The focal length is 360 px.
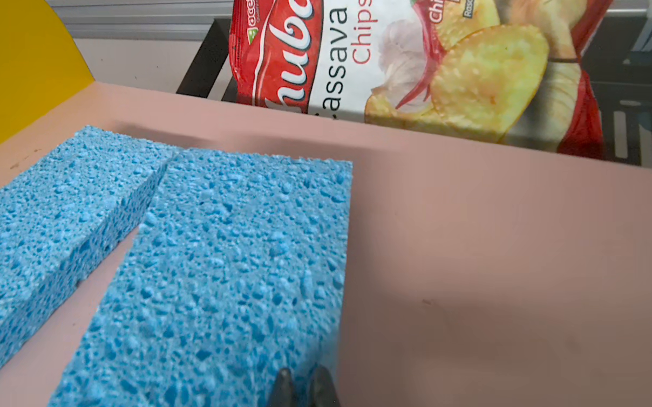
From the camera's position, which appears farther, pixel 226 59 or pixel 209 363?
pixel 226 59

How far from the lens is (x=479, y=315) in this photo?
123 millimetres

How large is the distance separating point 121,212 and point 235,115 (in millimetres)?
90

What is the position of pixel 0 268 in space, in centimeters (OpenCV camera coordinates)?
(-13.0, 2.4, 13.9)

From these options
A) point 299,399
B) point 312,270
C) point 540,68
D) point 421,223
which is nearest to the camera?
point 299,399

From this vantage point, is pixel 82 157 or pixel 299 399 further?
pixel 82 157

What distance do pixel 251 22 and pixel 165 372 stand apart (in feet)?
0.859

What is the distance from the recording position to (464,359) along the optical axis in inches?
4.52

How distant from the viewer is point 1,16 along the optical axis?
0.212m

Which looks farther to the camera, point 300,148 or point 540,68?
point 540,68

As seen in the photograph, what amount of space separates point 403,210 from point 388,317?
0.149 feet

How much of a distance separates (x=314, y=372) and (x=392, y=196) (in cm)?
8.6

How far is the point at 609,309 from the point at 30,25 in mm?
341

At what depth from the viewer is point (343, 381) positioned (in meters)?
0.114

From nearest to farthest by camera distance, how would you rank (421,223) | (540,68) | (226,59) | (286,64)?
(421,223), (540,68), (286,64), (226,59)

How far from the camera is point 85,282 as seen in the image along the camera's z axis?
148 millimetres

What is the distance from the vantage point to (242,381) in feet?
0.304

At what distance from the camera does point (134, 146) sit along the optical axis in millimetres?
185

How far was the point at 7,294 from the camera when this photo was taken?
130 millimetres

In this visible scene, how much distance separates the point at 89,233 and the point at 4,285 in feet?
0.109

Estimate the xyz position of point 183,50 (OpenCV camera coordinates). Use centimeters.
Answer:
(-18.5, -18.6, 44.9)

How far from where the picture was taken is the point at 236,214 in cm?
12.8

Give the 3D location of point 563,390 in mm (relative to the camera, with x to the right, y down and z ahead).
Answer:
(65, 48, 108)
